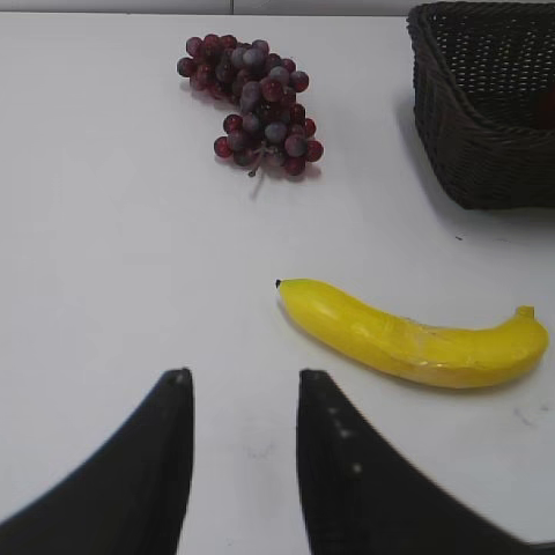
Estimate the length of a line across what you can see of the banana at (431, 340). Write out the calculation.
Physical size ≈ 14.7 cm
Edges: (293, 323), (543, 354)
Size in the image = √((543 − 293)² + (354 − 323)²) = 252 px
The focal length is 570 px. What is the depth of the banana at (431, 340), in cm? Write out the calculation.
Depth = focal length × physical size ÷ size in the image = 570 × 14.7 ÷ 252 = 33.2 cm
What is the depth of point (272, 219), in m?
0.425
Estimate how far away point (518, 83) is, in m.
0.512
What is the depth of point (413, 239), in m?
0.422
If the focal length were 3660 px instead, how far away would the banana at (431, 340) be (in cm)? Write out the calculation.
Depth = focal length × physical size ÷ size in the image = 3660 × 14.7 ÷ 252 = 213.5 cm
